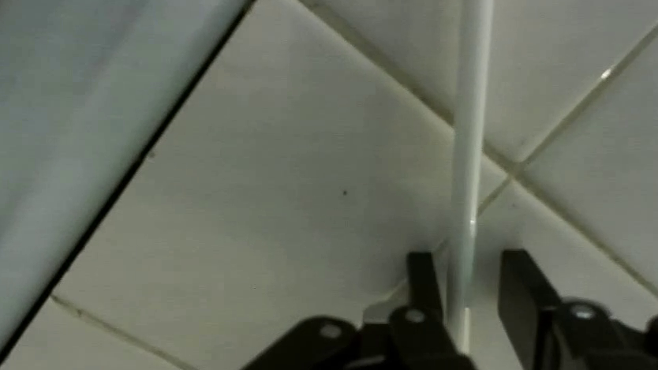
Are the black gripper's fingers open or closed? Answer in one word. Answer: Open
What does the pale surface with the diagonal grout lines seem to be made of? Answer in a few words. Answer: Glazed ceramic tiles
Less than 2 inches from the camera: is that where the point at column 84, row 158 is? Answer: No.
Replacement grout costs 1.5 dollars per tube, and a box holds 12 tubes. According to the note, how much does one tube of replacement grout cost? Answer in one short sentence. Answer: One tube of replacement grout costs 1.5 dollars.
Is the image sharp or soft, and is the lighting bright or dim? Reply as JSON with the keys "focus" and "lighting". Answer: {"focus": "soft", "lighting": "dim"}
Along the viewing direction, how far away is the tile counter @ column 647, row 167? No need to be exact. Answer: The depth is 6 inches.
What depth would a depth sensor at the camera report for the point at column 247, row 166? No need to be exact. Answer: Roughly 6 inches.
